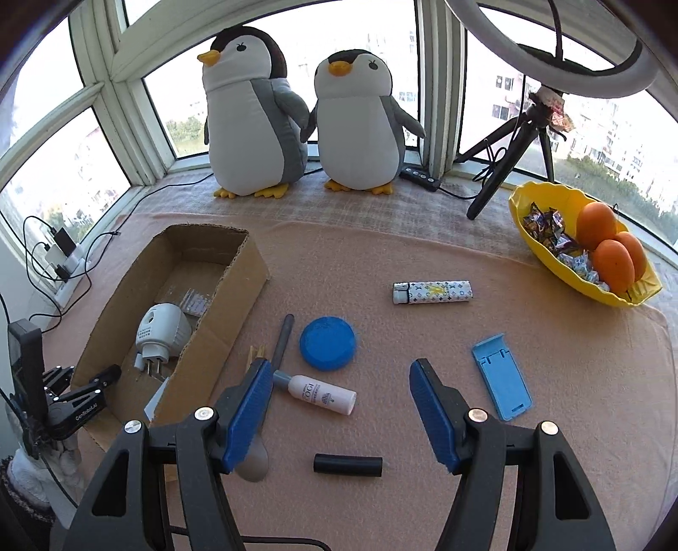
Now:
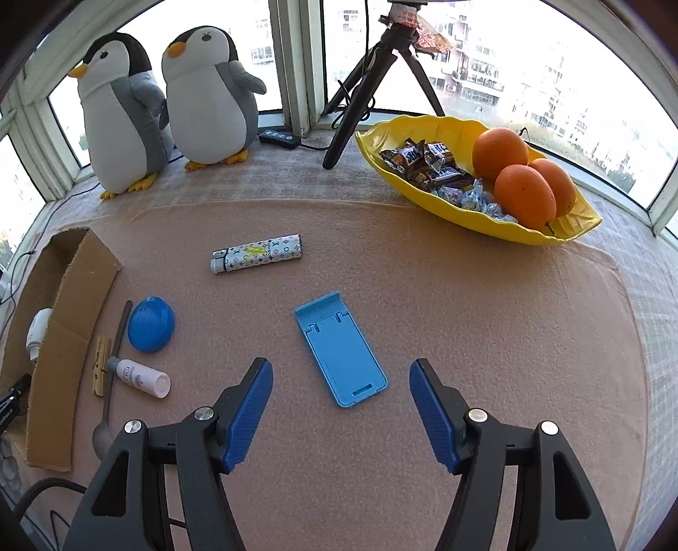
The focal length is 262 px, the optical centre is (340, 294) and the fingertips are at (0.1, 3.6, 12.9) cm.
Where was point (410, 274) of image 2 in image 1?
[542, 323]
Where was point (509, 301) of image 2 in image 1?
[598, 350]
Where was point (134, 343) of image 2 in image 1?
[310, 359]
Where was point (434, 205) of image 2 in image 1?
[563, 273]
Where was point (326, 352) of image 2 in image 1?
[494, 379]
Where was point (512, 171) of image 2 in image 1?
[608, 246]
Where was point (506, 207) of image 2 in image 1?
[601, 274]
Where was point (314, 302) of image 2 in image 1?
[487, 340]
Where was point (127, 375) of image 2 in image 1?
[309, 392]
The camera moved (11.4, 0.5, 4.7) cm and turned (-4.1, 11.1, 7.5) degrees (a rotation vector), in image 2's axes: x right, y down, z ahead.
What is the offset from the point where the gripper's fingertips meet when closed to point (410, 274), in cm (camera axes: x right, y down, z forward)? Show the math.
Same point in image 1: (542, 323)
Lens distortion: too large to triangulate
Depth by eye ≈ 20.8 cm
Right of the camera ≈ 5.7 cm
Down from the camera ≈ -1.7 cm
Offset = (right, down, depth) - fingertips = (5.7, -1.7, 20.8) - (0.1, 3.6, 12.9) = (5.6, -5.3, 7.9) cm
If I closed now, would that point be between the fingertips? no
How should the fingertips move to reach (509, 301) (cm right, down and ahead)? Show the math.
Same point in image 1: (598, 350)
Lens distortion: too large to triangulate
Depth by eye ≈ 19.3 cm
Right of the camera ≈ 14.7 cm
Down from the camera ≈ 0.6 cm
Offset = (right, down, depth) - fingertips = (14.7, 0.6, 19.3) - (0.1, 3.6, 12.9) = (14.6, -3.0, 6.4) cm
If I closed now, would that point be between the fingertips? no
